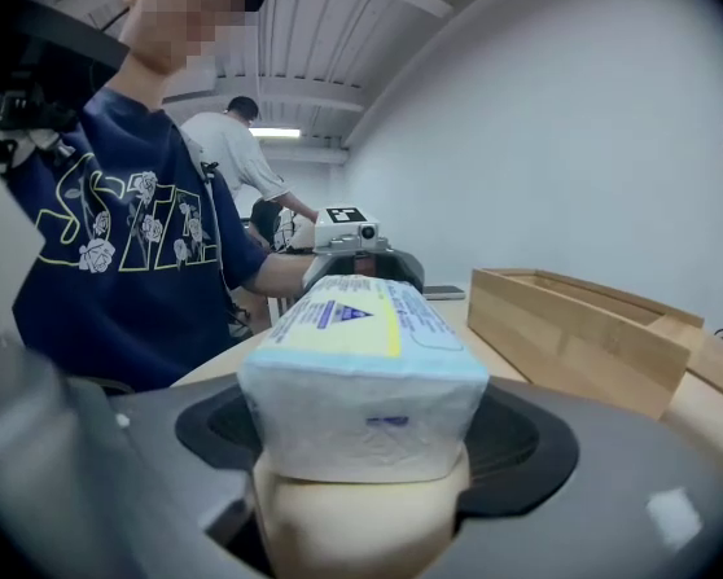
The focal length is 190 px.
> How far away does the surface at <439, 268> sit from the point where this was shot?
158.7 centimetres.
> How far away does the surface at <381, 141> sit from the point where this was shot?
211.4 centimetres.
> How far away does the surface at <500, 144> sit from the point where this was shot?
85.6 centimetres.
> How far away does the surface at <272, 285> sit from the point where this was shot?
41.1 centimetres.
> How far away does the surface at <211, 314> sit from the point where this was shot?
29.7 centimetres.
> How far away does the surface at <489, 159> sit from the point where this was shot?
96.4 centimetres.
